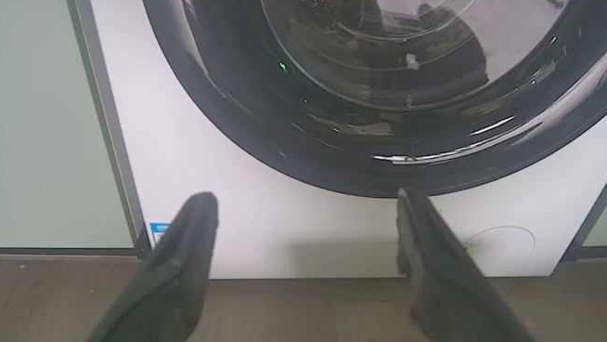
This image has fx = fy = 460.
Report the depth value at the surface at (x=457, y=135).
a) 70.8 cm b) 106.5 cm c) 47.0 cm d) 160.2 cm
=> c) 47.0 cm
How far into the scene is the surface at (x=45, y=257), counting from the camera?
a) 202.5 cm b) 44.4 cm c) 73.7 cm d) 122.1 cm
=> c) 73.7 cm
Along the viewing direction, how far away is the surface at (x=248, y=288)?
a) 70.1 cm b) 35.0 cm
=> a) 70.1 cm
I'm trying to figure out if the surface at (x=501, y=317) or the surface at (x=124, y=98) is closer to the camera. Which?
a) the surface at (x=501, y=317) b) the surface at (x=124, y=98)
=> a) the surface at (x=501, y=317)
